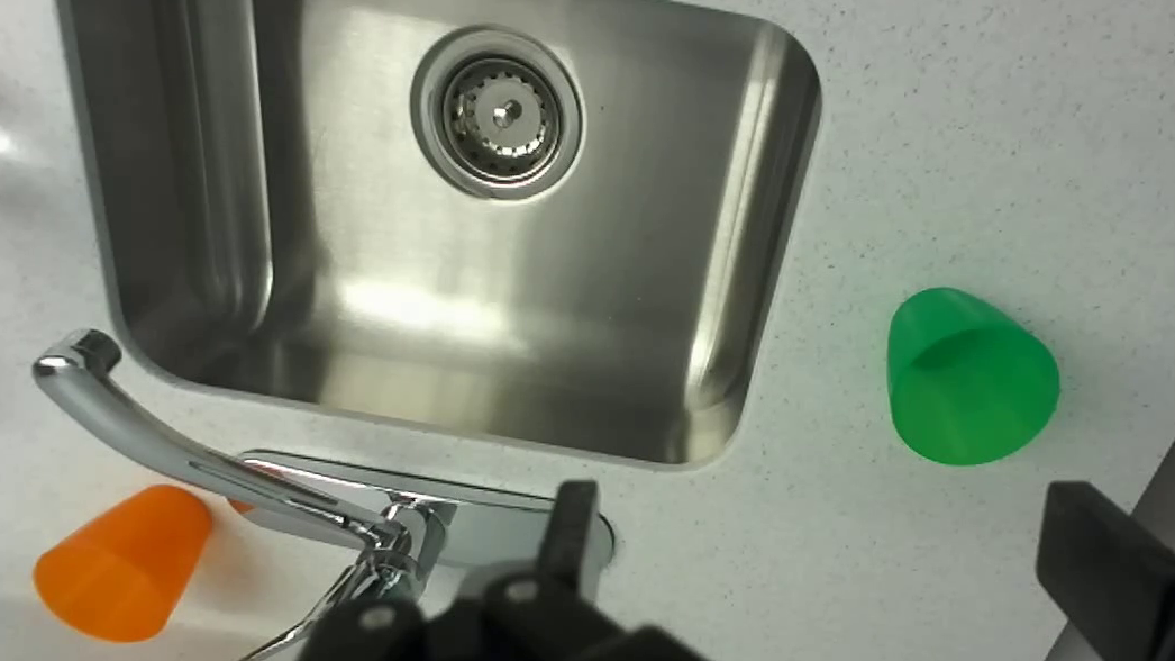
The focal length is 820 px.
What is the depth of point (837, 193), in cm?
42.8
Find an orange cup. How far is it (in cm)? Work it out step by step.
Position in the image: (140, 566)
Edges: (99, 516), (167, 618)
Apparent span = sqrt((167 - 99)**2 + (618 - 516)**2) = 123 px
True span ~ 7.3 cm
Distance = focal length * true span / apparent span = 820 * 7.3 / 123 = 48.7 cm
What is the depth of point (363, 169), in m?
0.588
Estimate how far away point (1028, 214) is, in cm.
42.8
